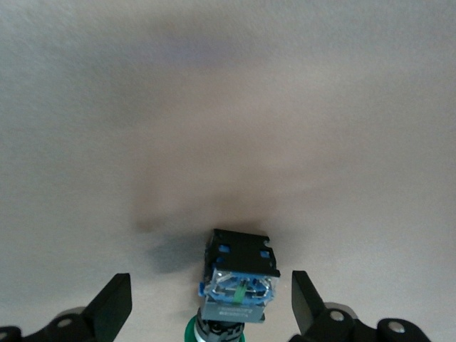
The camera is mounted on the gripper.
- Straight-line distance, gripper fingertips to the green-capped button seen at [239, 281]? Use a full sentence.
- Measured at the fingertips, my distance to the green-capped button seen at [239, 281] is 1.4in.
